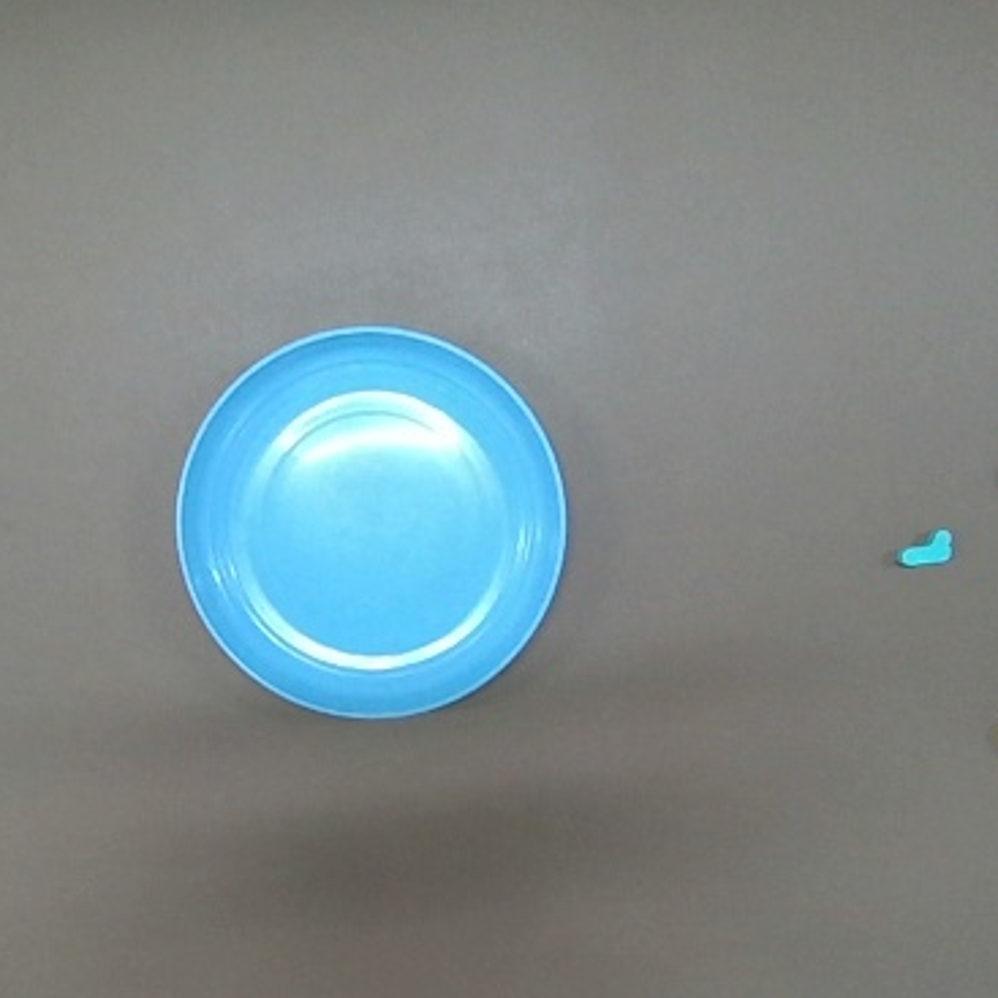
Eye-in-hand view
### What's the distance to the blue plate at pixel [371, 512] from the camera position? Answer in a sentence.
Seen from the camera, the blue plate at pixel [371, 512] lies at a depth of 54.9 cm.

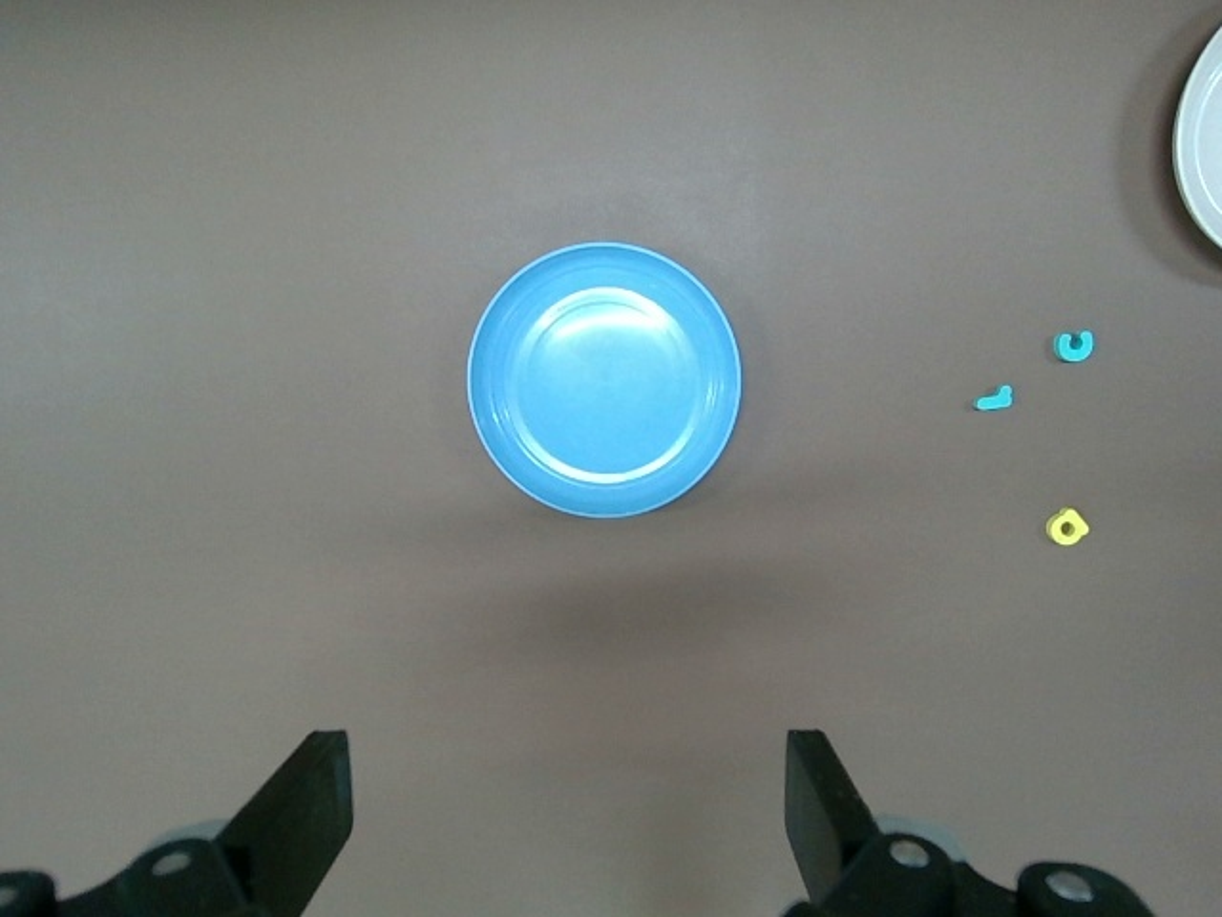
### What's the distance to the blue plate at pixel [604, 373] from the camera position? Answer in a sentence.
Seen from the camera, the blue plate at pixel [604, 373] lies at a depth of 54.9 cm.

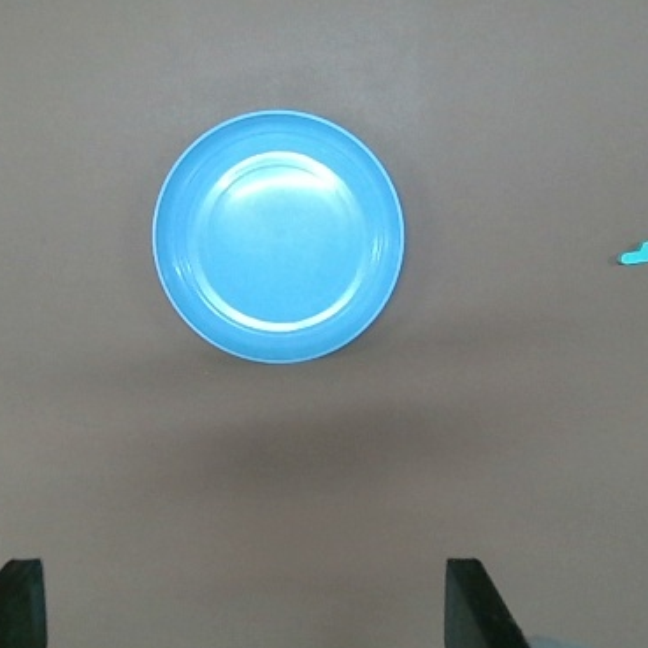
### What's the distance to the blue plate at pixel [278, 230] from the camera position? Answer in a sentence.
Seen from the camera, the blue plate at pixel [278, 230] lies at a depth of 54.9 cm.

